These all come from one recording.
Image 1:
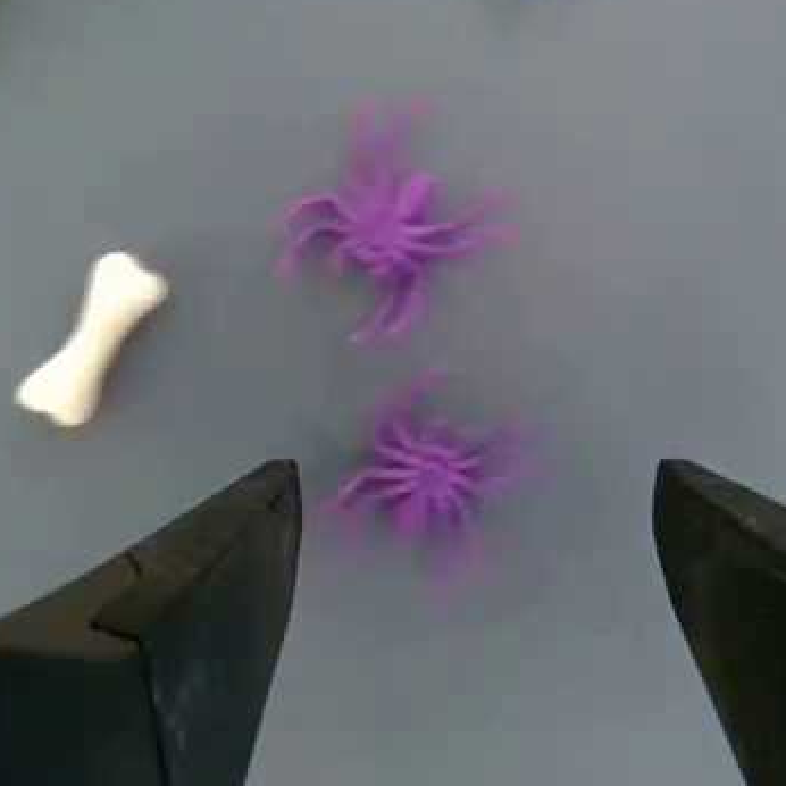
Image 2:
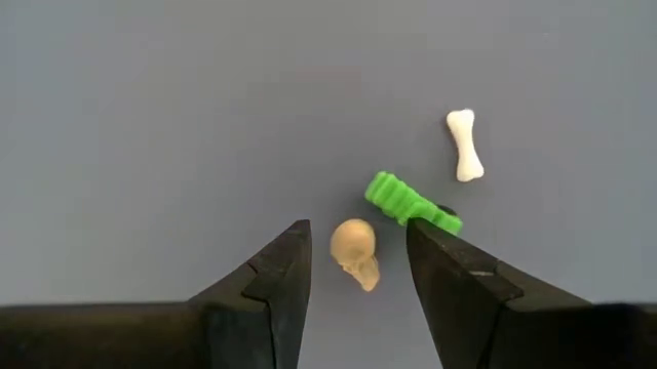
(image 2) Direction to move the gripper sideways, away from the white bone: left.
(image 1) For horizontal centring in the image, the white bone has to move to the right.
